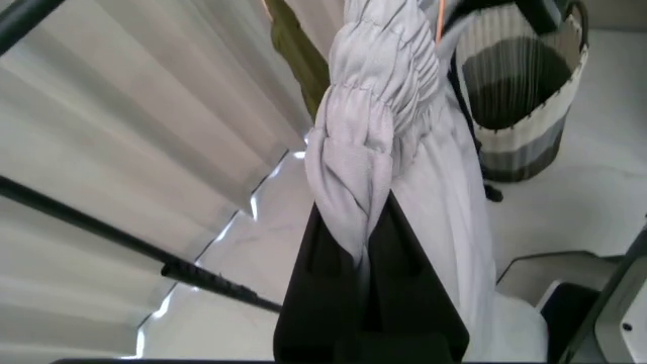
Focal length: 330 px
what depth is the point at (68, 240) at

1105 mm

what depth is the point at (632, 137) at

1060 mm

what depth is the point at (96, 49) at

963 mm

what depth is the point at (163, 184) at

1310 mm

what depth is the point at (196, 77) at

1204 mm

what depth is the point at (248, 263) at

1479 mm

